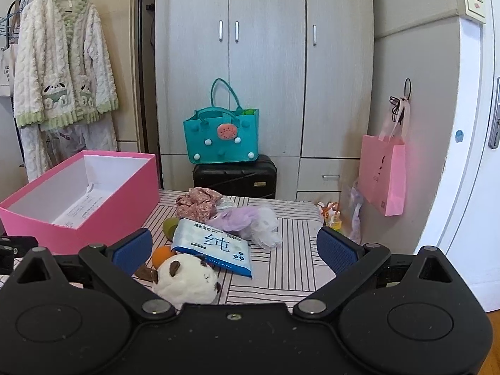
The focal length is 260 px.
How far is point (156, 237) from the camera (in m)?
0.454
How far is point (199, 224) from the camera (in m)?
0.417
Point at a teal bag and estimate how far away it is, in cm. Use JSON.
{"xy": [218, 135], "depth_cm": 104.5}
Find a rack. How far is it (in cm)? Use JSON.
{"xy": [140, 55], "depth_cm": 93.1}
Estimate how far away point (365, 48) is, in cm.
104.1
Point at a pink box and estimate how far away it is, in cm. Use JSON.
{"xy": [63, 210], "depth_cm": 49.2}
